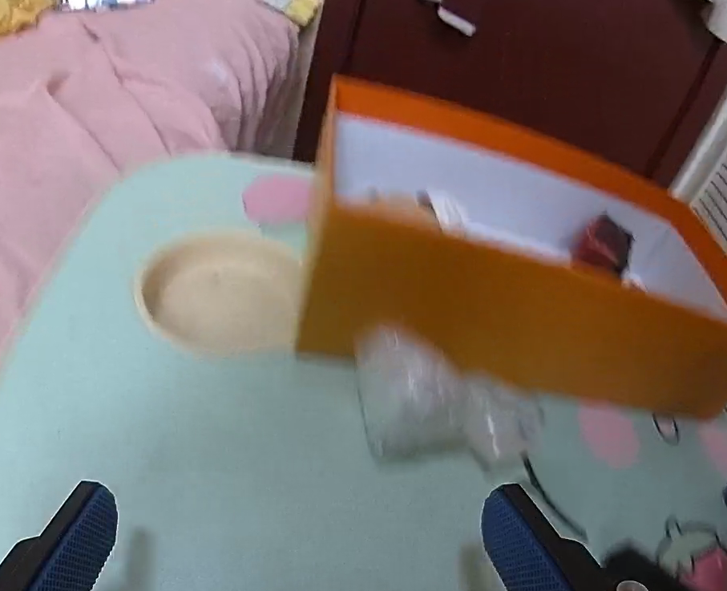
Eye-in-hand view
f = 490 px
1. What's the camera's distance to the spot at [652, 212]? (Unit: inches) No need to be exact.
11
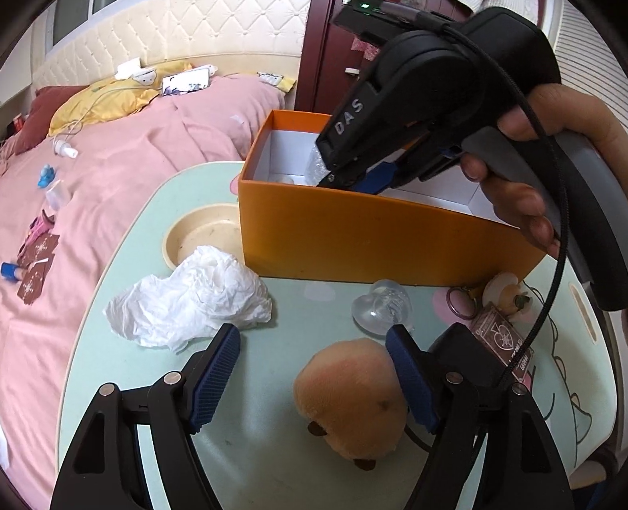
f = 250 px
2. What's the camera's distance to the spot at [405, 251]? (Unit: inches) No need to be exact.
5
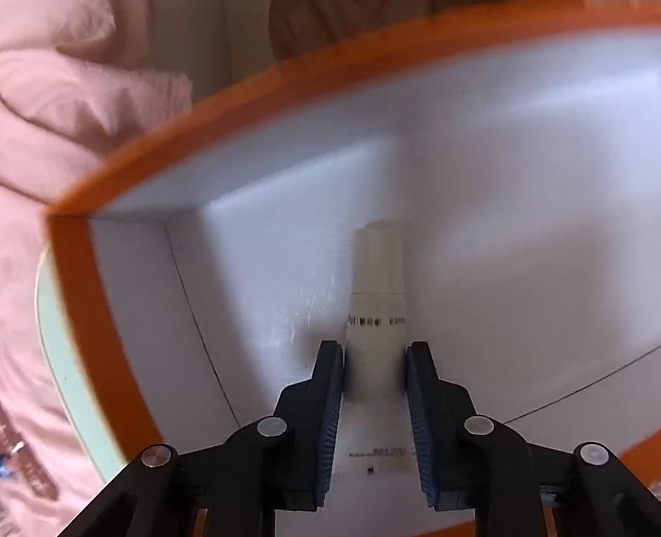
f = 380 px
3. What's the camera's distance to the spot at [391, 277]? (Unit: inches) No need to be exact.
5
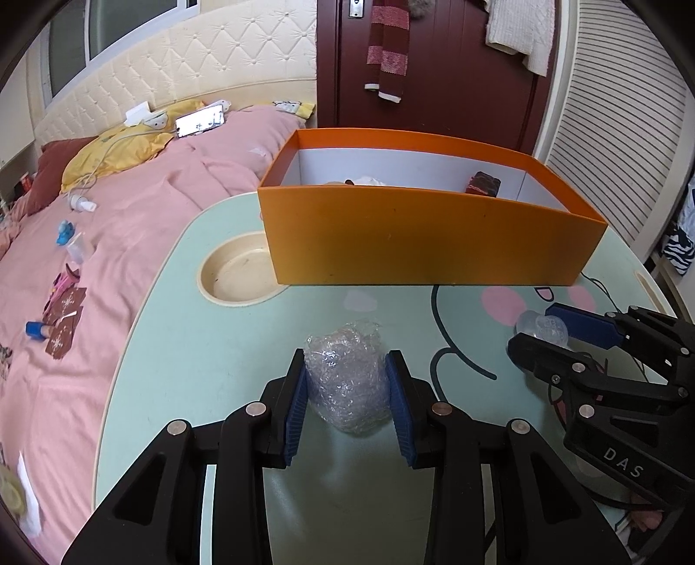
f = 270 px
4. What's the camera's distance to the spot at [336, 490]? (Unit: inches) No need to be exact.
3
